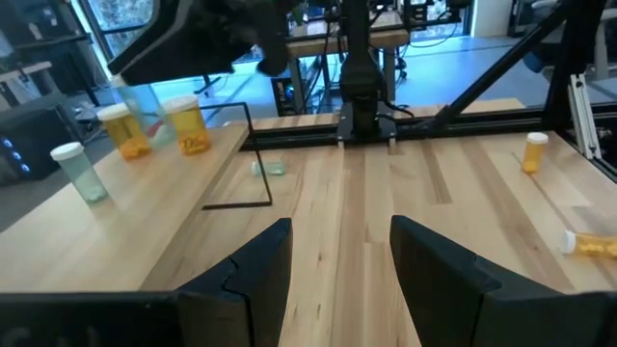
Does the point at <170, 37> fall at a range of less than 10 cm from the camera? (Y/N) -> N
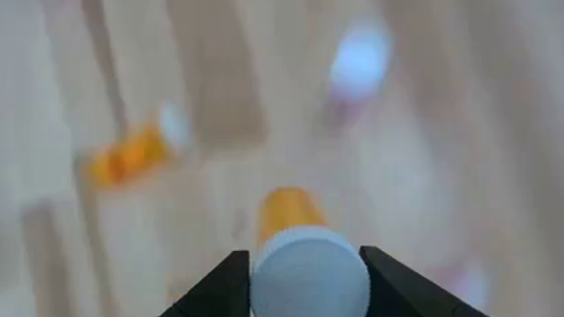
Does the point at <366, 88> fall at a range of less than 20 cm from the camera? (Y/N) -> N
